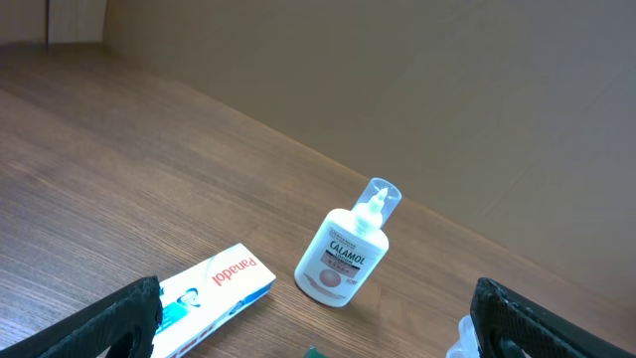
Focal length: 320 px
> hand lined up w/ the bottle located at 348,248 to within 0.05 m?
No.
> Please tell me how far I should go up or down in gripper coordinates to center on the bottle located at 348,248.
10.7 cm down.
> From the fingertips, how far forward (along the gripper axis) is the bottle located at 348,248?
15.9 cm.
